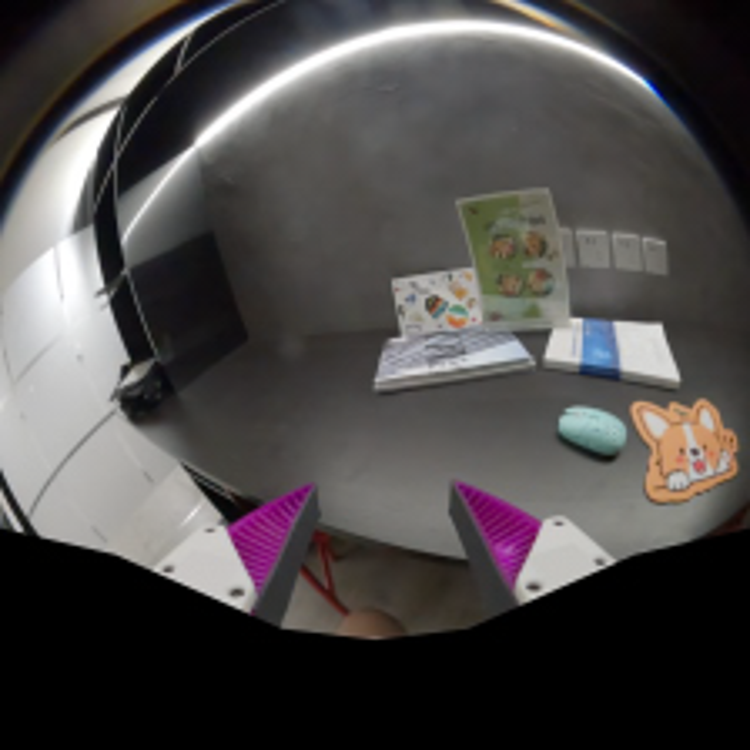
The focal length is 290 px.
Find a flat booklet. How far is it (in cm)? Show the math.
Position in the image: (450, 356)
Edge pixels: (380, 366), (523, 345)
Size in the image = √((523 - 380)² + (366 - 345)²) = 145 px
Real size ≈ 30.0 cm
Depth = focal length · real size / size in the image = 290 · 30.0 / 145 = 60.0 cm
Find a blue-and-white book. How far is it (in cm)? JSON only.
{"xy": [614, 349], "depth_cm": 41.7}
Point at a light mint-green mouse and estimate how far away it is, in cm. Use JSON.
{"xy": [590, 430], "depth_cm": 28.1}
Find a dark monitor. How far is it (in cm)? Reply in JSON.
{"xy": [175, 296], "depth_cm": 82.1}
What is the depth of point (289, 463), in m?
0.42
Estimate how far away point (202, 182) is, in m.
0.84
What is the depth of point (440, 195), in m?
0.60
